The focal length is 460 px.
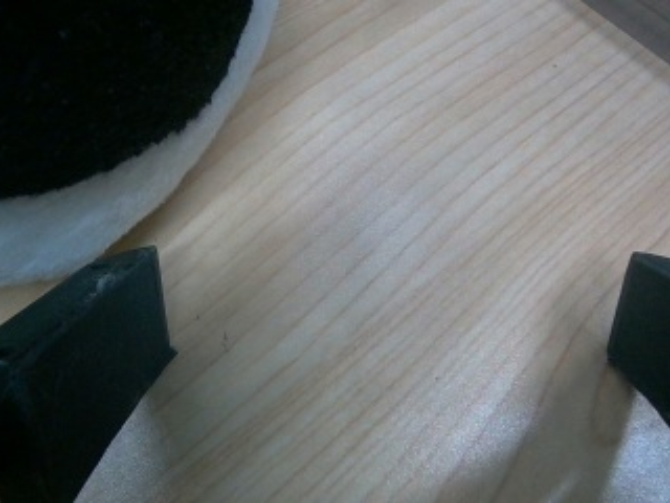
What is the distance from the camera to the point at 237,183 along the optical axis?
114 millimetres

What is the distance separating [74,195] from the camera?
2.71 inches

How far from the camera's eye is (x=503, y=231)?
107 millimetres

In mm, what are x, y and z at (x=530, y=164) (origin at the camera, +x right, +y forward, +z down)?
(50, 115, -22)

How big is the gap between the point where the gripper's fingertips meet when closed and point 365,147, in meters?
0.035

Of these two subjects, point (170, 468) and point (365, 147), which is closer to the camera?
point (170, 468)

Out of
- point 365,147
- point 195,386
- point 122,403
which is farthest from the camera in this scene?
point 365,147

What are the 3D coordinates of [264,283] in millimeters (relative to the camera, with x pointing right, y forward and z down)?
(-16, 102, 7)

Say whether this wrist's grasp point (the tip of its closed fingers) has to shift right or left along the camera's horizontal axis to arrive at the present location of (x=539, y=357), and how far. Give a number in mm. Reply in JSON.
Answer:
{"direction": "right", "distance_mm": 31}

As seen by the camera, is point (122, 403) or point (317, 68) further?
point (317, 68)

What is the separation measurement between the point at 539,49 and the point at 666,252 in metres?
0.068

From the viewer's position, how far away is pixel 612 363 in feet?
0.306

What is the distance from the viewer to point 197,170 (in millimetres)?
115

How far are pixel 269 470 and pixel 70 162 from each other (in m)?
0.064

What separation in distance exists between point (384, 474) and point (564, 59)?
12.1cm

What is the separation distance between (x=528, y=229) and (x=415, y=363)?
0.043 metres

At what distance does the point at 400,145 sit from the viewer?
11.7cm

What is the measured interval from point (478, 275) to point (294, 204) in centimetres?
4.6

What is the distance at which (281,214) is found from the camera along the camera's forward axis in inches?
4.32

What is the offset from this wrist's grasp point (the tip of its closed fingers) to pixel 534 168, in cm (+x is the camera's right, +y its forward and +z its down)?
(3.9, 0.1, -2.9)

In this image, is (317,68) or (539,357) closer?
(539,357)

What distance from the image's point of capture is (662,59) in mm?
129

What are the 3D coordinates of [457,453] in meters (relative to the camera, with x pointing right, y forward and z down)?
(0.024, 0.087, 0.039)

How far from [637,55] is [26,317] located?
161 millimetres

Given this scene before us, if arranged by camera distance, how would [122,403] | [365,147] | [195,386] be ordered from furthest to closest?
[365,147], [195,386], [122,403]

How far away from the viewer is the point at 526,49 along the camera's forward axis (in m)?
0.131

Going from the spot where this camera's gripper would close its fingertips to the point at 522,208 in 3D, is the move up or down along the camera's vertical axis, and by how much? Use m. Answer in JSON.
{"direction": "up", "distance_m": 0.018}
